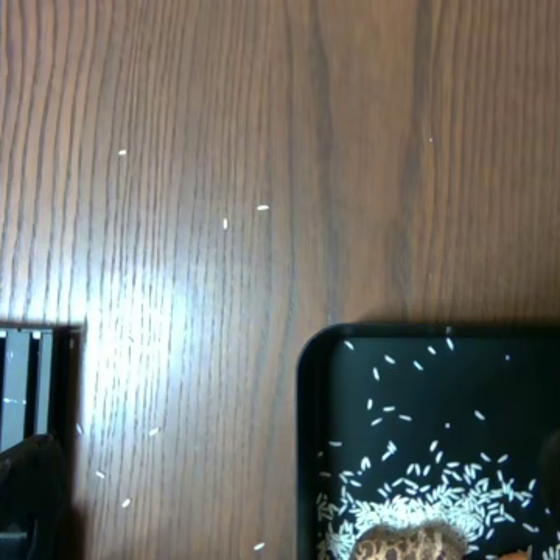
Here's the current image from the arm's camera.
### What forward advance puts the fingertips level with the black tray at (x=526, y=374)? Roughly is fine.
16 cm

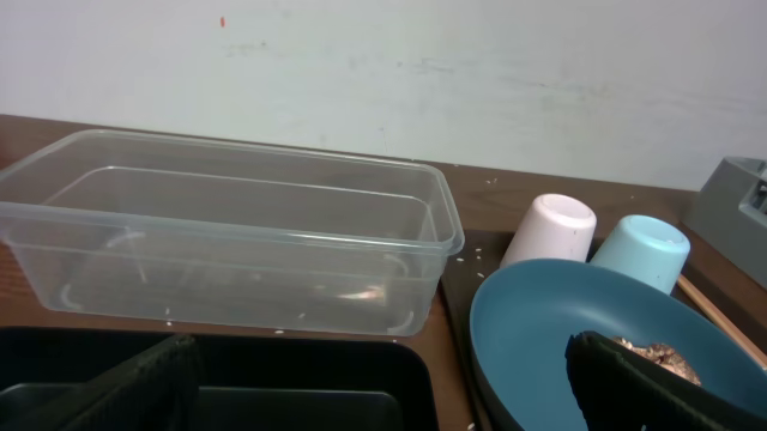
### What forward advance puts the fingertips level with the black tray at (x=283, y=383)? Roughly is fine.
11 cm

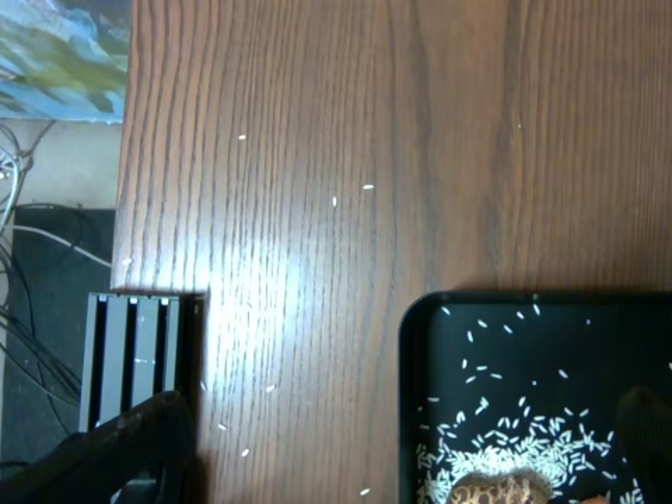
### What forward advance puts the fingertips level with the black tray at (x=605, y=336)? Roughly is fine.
16 cm

